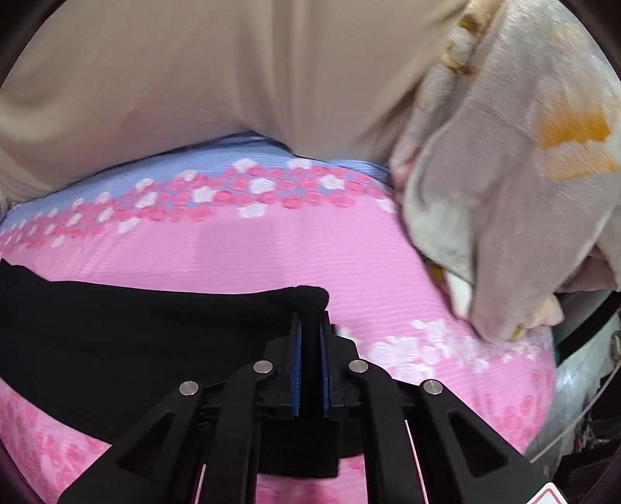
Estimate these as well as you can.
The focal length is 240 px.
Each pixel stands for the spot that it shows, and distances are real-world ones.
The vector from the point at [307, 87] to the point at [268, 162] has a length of 144 mm.
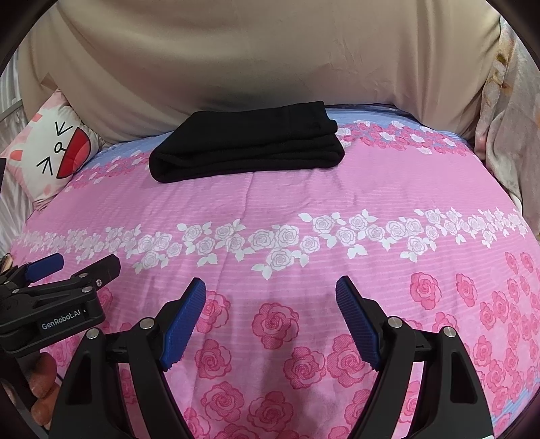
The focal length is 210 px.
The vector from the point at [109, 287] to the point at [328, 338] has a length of 235 mm.
